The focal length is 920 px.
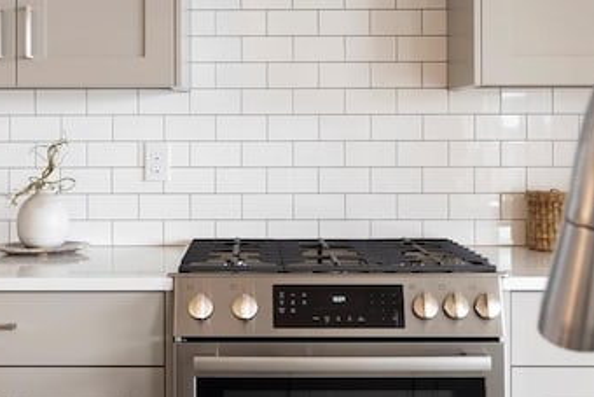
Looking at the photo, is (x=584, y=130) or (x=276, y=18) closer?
(x=584, y=130)

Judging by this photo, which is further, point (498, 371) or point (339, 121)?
point (339, 121)

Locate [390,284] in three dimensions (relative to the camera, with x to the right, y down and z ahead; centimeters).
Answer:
(22, 20, 224)

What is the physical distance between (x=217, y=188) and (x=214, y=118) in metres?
0.22

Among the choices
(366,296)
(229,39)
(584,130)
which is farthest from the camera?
(229,39)

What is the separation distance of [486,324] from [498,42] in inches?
29.9

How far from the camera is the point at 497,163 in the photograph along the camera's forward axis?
2.90 meters

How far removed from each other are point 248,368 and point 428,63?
117cm

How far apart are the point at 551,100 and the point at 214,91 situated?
104 centimetres

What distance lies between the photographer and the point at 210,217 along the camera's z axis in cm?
287

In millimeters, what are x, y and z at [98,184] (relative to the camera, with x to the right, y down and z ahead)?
(-616, -43, 2835)

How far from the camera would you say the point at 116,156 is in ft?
9.30

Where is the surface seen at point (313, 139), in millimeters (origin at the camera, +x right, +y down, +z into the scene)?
(51, -185, 2865)

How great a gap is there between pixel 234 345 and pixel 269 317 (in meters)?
0.11

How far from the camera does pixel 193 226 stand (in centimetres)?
287

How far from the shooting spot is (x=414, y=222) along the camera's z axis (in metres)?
2.90

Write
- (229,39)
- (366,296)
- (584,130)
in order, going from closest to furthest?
(584,130), (366,296), (229,39)

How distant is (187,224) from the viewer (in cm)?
286

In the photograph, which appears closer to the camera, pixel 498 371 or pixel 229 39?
pixel 498 371

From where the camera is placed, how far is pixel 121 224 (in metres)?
2.85

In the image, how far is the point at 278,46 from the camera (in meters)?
2.84

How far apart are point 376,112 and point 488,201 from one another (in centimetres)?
44

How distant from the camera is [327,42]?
2845 millimetres
